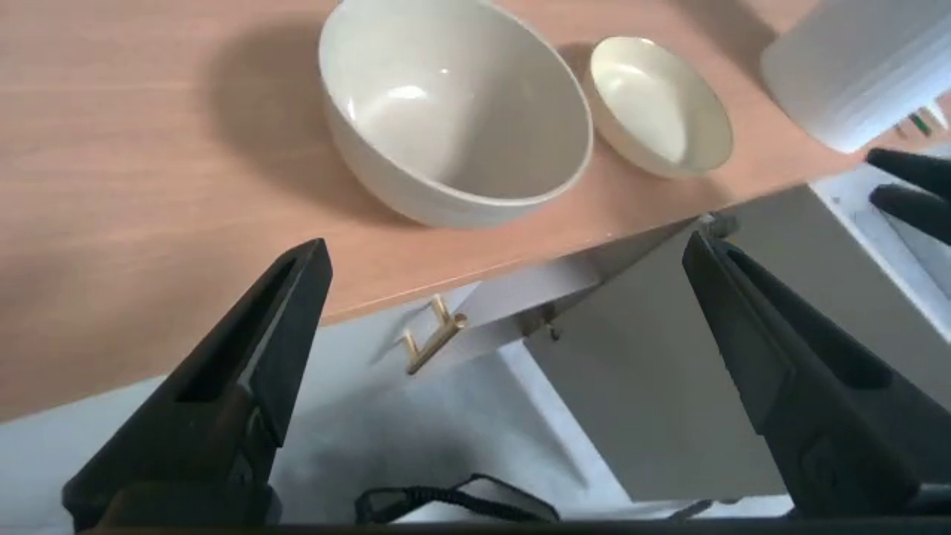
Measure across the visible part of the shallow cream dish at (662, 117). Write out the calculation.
True span ≈ 13.9 cm
Edge pixels: (593, 48), (714, 169)
Span in the image = sqrt((714 - 593)^2 + (169 - 48)^2) = 171 px
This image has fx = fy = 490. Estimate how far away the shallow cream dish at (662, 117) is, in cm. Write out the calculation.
Depth = focal length * true span / span in the image = 490 * 13.9 / 171 = 39.8 cm
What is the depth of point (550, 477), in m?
1.044
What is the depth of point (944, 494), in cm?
6.1
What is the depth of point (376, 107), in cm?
28.5
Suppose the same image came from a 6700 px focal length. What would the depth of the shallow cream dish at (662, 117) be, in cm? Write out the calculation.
Depth = focal length * true span / span in the image = 6700 * 13.9 / 171 = 544.6 cm
